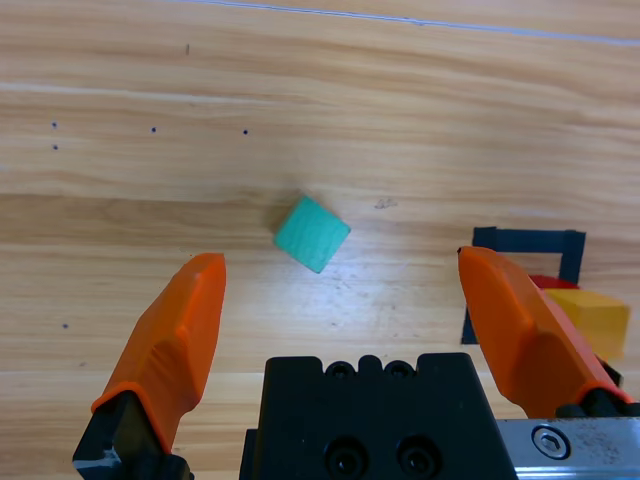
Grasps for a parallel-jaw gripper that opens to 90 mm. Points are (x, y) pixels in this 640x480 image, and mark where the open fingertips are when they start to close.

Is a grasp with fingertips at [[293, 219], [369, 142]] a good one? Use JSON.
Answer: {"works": false, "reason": "finger_hits_object"}

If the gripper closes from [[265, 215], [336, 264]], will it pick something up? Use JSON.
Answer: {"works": true}

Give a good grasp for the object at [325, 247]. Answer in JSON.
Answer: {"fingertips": [[274, 205], [341, 253]]}

